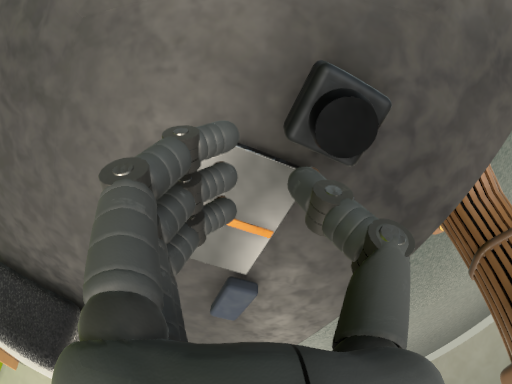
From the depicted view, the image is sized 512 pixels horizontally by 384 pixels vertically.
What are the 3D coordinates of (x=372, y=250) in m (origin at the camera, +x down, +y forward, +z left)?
(0.022, 0.086, -0.043)

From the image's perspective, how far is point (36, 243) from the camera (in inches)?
17.32

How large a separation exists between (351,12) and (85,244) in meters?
0.560

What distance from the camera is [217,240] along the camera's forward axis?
376mm

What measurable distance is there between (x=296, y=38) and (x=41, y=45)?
31.7 cm

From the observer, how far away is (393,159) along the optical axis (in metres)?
0.300

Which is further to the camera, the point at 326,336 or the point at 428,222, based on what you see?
the point at 326,336

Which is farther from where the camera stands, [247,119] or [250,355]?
[247,119]

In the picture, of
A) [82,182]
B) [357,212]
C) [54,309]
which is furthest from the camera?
[54,309]

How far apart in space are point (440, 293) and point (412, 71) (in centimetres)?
255.3

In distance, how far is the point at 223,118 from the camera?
0.278 m

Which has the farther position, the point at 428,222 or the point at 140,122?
the point at 428,222

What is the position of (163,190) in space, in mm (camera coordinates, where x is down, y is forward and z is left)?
(-1, 86, 32)

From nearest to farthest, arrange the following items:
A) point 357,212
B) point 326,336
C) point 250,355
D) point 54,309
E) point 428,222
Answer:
point 250,355 → point 357,212 → point 428,222 → point 54,309 → point 326,336

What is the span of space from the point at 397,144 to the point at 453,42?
153 mm

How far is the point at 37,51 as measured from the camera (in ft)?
0.699

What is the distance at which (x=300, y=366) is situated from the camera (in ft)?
0.103

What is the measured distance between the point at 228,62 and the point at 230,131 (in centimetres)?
16.7

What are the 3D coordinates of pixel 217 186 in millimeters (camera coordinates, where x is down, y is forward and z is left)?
(-3, 123, 19)

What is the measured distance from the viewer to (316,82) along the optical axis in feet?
0.718

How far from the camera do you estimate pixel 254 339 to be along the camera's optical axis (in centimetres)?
63.1

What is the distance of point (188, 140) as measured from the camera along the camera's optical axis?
0.319ft

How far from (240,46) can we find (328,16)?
3.73 inches
